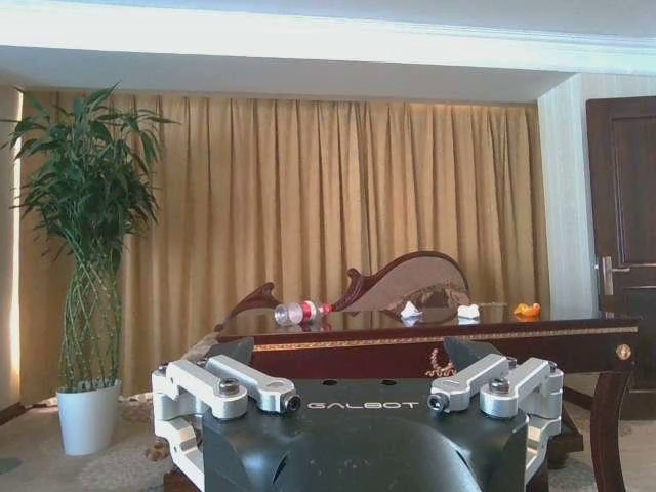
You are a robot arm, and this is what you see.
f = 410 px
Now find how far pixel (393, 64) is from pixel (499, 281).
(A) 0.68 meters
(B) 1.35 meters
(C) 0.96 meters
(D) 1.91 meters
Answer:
(D)
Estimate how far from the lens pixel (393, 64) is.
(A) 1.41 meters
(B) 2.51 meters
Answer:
(B)
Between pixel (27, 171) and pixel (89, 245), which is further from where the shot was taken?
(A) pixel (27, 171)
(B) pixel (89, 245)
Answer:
(A)
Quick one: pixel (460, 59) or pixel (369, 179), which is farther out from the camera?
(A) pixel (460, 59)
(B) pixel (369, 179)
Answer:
(B)
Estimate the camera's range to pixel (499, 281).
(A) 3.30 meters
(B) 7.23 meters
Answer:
(A)
